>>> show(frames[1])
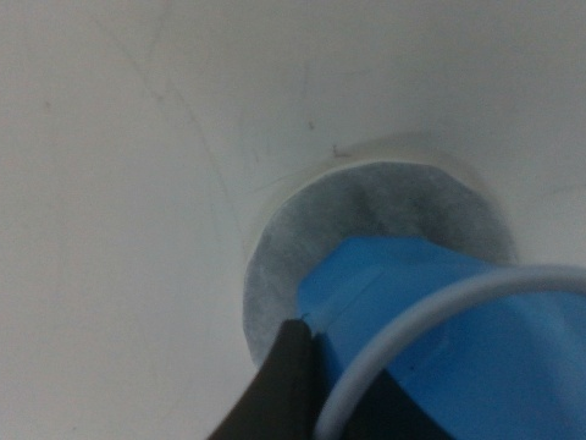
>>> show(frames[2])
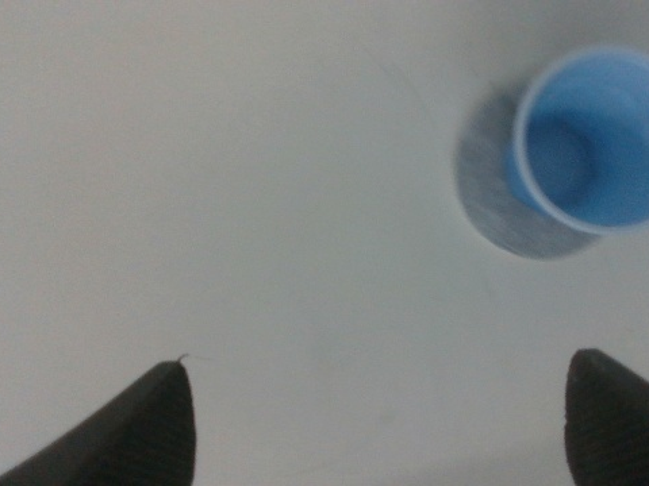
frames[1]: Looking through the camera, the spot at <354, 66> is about 164 millimeters away.
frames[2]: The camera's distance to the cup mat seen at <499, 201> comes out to 306 millimeters.
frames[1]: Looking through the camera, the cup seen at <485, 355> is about 165 millimeters away.
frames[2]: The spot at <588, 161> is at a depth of 294 millimeters.
